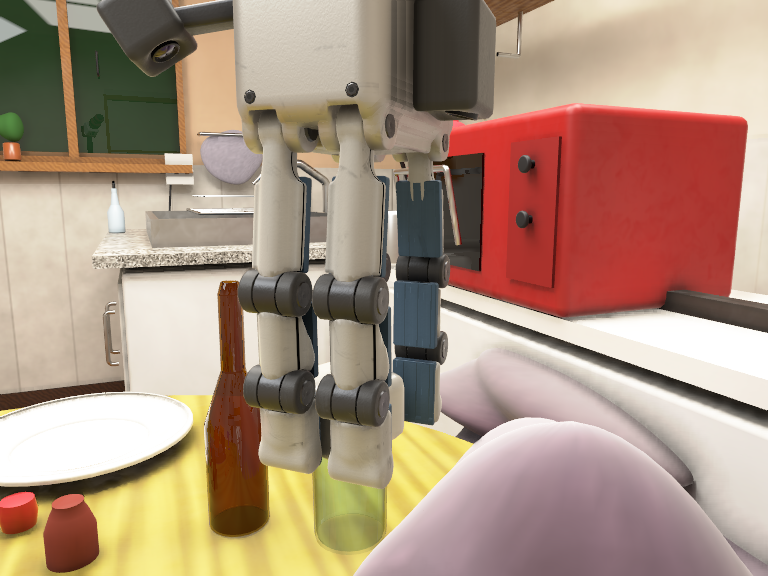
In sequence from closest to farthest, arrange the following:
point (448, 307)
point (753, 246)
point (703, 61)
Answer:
point (448, 307), point (753, 246), point (703, 61)

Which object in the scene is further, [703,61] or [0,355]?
[0,355]

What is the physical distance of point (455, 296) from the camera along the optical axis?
1095mm

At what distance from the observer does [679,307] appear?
0.860 meters

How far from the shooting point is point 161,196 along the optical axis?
2932 millimetres

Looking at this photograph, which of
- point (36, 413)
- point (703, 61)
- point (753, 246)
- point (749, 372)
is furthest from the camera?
point (703, 61)

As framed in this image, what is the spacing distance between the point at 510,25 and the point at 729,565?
2.509 metres

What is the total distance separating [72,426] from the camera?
2.472 feet

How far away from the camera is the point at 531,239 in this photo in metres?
0.849

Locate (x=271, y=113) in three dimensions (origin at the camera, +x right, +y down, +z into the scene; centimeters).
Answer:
(-3.6, -5.6, 18.4)

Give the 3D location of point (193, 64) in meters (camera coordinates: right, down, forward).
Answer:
(-0.967, -1.135, 2.903)

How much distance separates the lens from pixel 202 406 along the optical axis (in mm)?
836

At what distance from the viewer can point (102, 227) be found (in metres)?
2.846

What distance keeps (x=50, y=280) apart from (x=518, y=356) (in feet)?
8.669

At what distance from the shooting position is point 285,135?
0.181 m

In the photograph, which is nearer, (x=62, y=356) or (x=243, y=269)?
(x=243, y=269)

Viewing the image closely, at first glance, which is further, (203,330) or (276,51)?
(203,330)

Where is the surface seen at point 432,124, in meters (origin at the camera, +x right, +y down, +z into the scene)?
(0.018, -0.060, 0.211)

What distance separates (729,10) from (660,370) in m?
1.355

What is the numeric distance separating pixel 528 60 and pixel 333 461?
2.416 m

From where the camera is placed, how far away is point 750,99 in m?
1.502

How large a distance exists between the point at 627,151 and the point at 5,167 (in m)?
2.703

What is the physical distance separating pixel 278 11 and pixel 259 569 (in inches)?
17.48
